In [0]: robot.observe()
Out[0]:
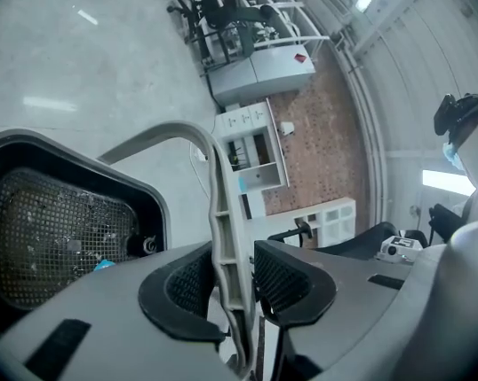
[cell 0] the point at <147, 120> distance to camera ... 0.4 meters
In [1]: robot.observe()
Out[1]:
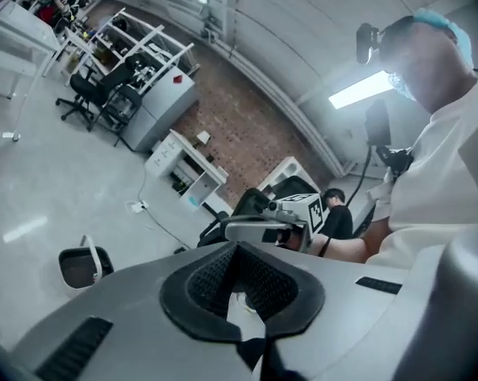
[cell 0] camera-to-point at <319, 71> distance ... 1.6 meters
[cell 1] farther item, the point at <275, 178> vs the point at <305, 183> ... the point at <275, 178>
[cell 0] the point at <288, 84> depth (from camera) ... 1.5 meters
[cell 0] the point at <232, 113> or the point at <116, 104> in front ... the point at <116, 104>
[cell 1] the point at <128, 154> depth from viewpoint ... 1.5 meters
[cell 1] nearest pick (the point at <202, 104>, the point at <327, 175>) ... the point at <202, 104>
